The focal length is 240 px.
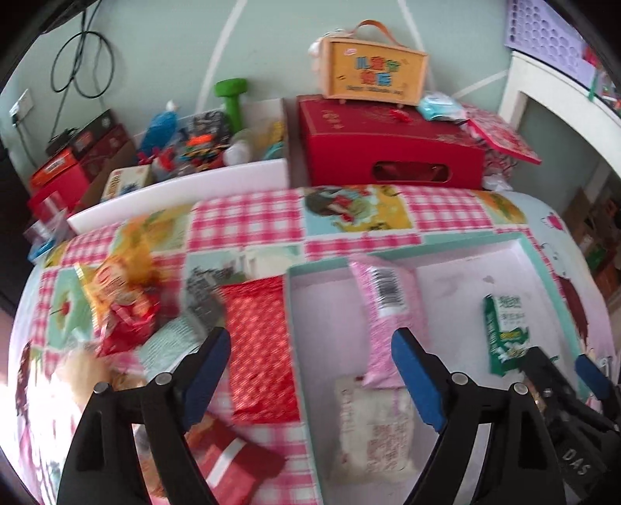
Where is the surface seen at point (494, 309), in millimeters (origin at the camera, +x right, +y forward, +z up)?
(167, 166, -38)

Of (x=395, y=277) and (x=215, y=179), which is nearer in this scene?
(x=395, y=277)

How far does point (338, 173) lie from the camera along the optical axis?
1.097 ft

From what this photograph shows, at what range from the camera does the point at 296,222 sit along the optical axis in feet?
0.812

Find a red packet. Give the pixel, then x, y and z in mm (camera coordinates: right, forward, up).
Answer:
(258, 346), at (-40, 176, -61)

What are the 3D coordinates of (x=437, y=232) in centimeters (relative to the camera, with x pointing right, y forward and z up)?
(14.5, 24.1, 3.9)

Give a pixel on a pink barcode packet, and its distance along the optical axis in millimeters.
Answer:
(382,307), 158 millimeters

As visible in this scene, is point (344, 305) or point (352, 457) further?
point (344, 305)

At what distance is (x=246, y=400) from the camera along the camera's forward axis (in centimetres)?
15.5

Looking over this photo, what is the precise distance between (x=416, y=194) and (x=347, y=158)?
4.60 inches

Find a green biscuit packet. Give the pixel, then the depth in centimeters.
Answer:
(505, 330), 14.9 centimeters

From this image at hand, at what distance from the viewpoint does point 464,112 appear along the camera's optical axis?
330 mm

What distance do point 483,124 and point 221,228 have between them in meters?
0.532

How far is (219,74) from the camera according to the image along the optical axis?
372 mm

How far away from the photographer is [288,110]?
18.48 inches

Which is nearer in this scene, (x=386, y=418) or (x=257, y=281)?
(x=386, y=418)

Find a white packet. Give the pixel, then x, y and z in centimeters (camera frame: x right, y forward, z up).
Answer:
(375, 431), at (4.4, 12.7, -10.9)

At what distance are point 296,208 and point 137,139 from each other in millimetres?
550

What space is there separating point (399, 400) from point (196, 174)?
0.322 meters

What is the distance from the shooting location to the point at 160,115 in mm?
359

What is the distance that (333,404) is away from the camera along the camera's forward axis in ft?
0.511
